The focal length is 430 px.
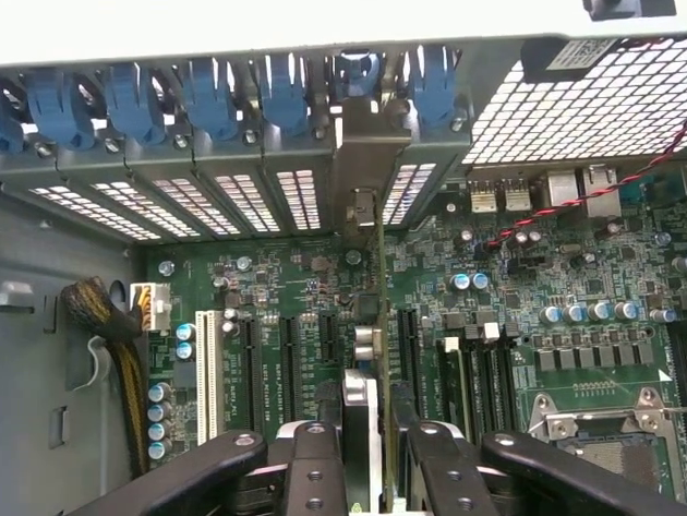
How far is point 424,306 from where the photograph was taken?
227 millimetres

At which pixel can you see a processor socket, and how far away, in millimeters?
(605, 423), 217 millimeters

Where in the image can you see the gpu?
(369, 160)

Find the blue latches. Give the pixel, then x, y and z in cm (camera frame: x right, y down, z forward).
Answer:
(281, 95), at (-1.6, -4.3, 11.4)

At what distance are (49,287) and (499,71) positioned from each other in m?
0.174

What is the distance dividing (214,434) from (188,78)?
6.42 inches

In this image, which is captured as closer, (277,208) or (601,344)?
(277,208)

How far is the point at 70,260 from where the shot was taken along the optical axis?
0.570 ft

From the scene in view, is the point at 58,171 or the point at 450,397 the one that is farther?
the point at 450,397

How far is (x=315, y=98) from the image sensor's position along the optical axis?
12.6 cm

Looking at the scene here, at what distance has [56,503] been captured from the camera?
15.6 centimetres

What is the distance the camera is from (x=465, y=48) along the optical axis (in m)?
0.115

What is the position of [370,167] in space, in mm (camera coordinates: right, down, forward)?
(9, -30, 142)

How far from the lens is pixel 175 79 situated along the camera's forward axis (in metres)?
0.118

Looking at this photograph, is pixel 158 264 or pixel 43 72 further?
pixel 158 264

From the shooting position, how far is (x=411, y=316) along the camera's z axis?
0.217 metres

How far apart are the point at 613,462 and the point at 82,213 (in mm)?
272

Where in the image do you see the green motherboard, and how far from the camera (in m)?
[538,280], 0.231 m

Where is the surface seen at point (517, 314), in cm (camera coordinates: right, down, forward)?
(9.2, 3.0, 22.7)

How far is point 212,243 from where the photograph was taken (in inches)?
9.11

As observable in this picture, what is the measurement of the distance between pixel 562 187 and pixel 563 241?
0.037m
